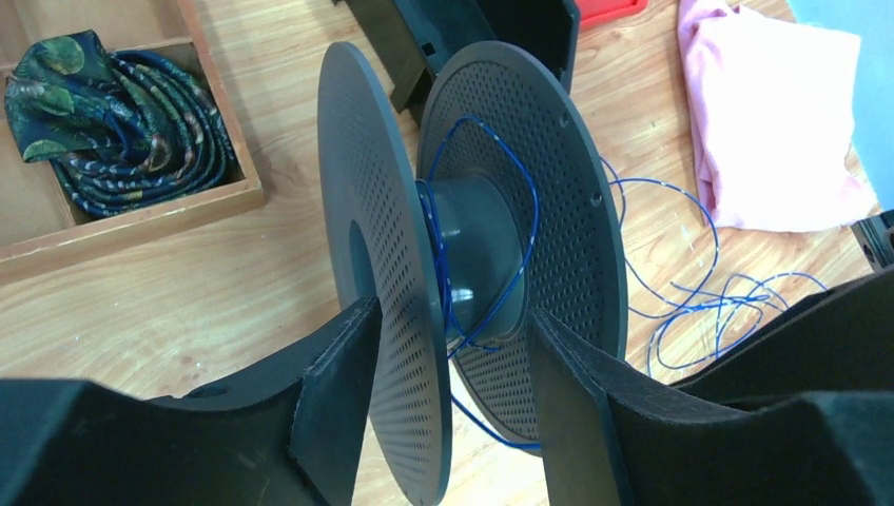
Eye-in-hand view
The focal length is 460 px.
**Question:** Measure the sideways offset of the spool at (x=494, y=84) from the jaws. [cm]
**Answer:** right 1.5 cm

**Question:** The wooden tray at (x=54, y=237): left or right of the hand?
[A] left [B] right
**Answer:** [A] left

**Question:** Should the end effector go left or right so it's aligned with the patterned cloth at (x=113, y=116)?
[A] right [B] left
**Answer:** [B] left

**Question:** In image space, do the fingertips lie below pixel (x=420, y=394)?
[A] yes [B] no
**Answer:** [B] no

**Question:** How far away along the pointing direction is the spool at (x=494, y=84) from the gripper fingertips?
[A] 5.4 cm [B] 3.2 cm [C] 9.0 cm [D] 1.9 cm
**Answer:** [C] 9.0 cm

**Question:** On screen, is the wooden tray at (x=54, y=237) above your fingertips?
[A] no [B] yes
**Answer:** [B] yes

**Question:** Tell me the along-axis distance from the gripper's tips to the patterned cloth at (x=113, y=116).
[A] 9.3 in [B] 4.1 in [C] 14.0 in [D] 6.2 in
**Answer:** [B] 4.1 in

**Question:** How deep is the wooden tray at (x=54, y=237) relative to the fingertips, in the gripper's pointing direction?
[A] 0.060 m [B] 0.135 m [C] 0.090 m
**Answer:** [A] 0.060 m

